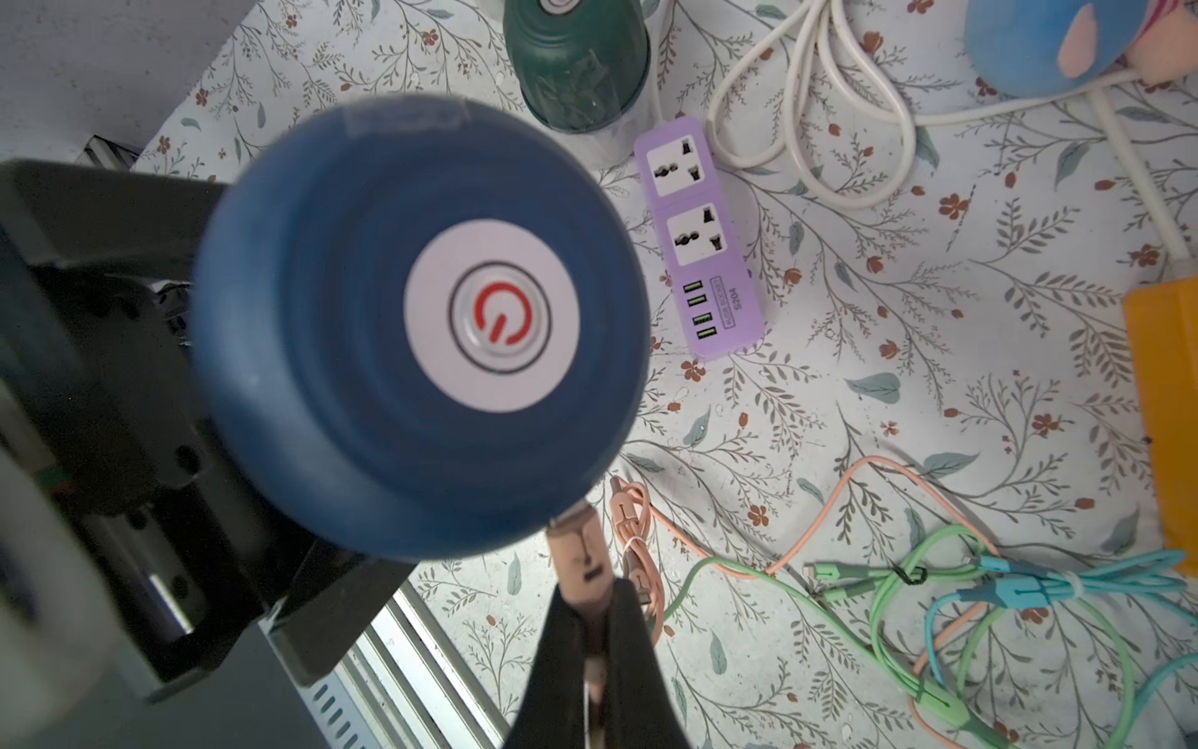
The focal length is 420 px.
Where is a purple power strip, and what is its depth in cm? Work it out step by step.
Pixel: (692, 220)
Endpoints: (664, 125), (731, 351)
Apparent size = sqrt((731 - 664)^2 + (351 - 125)^2) = 236 px
Real size: about 15.8 cm
Depth = focal length * real size / apparent size = 420 * 15.8 / 236 = 28.1 cm
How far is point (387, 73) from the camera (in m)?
0.391
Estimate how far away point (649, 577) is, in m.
0.284
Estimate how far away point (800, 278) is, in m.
0.301
